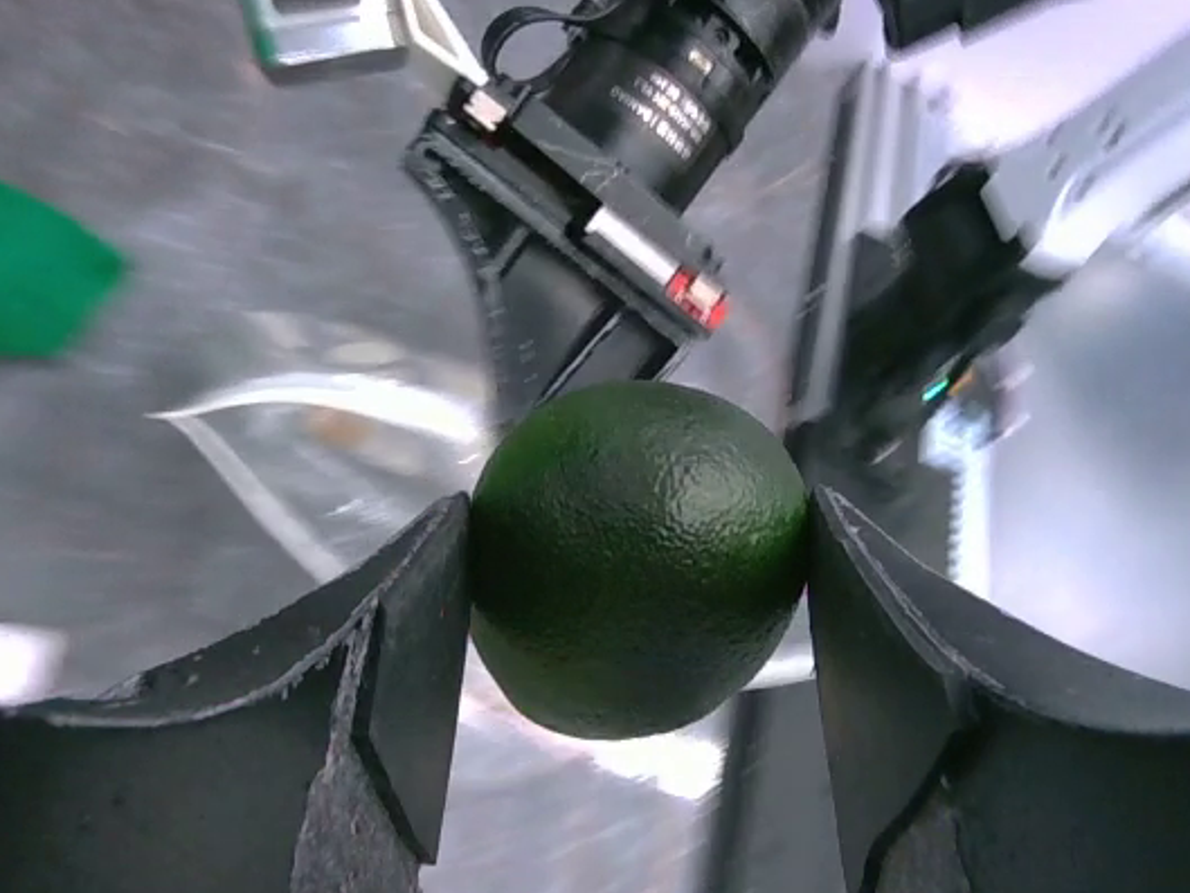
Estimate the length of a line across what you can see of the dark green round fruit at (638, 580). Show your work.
Physical span ≈ 5.4 cm
Endpoints: (638, 383), (638, 734)
Span in pixels = 734 - 383 = 351 px
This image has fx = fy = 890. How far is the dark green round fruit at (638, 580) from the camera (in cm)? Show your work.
Distance from the camera = focal length * physical span / span in pixels = 890 * 5.4 / 351 = 13.7 cm
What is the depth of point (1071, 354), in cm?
69.1
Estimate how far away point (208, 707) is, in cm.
6.6
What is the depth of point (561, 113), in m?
0.255
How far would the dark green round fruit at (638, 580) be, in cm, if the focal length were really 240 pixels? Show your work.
Distance from the camera = focal length * physical span / span in pixels = 240 * 5.4 / 351 = 3.7 cm
